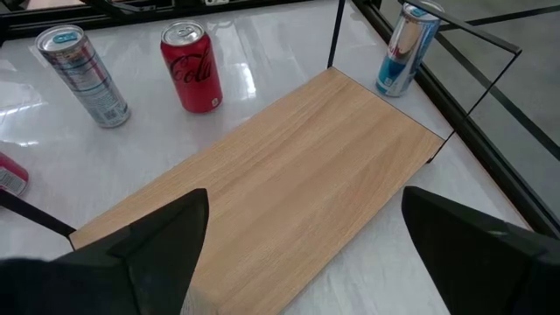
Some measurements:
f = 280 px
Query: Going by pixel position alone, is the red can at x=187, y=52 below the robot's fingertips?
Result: no
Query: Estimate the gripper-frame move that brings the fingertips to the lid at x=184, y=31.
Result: 5.1 inches to the left / 3.2 inches up / 11.7 inches forward
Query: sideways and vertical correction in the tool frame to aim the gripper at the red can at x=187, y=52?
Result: 4.9 inches to the left / 2.2 inches up
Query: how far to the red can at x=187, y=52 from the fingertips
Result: 12.3 inches
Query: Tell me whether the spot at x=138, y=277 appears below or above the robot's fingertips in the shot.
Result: below
